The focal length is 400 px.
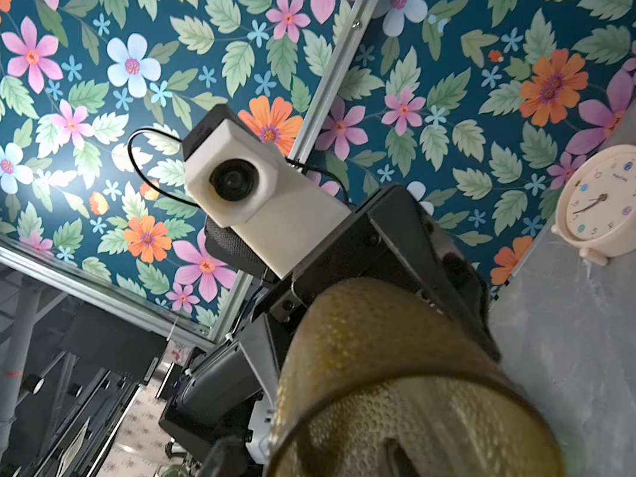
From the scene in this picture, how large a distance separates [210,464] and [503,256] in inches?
28.66

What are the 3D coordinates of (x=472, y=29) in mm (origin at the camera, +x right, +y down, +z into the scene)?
(227, -291, 596)

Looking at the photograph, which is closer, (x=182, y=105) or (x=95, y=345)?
(x=182, y=105)

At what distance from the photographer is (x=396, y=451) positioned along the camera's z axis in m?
0.088

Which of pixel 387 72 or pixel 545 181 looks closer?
pixel 387 72

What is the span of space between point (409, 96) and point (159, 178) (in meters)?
0.442

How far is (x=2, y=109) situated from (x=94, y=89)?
177 millimetres

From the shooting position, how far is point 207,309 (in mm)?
779

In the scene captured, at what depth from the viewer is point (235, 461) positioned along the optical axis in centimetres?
8.8

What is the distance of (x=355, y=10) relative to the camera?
55.4cm

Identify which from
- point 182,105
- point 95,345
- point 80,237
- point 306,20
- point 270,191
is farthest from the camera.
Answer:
point 95,345

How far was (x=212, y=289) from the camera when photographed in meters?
0.763

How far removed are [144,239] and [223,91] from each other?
298mm

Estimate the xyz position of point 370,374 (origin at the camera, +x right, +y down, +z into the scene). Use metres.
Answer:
(0.012, 0.029, 0.092)

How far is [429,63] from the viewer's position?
24.20 inches

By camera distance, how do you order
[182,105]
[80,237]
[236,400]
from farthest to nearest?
[80,237], [182,105], [236,400]

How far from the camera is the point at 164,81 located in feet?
2.084

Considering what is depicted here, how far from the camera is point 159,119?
2.156 feet

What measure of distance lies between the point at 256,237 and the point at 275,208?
0.71 inches

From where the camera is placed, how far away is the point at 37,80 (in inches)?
25.29

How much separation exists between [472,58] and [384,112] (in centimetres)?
14.6

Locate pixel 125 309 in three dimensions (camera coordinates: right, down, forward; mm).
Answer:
(-369, 128, 756)

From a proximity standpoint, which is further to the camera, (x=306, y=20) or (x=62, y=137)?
(x=62, y=137)
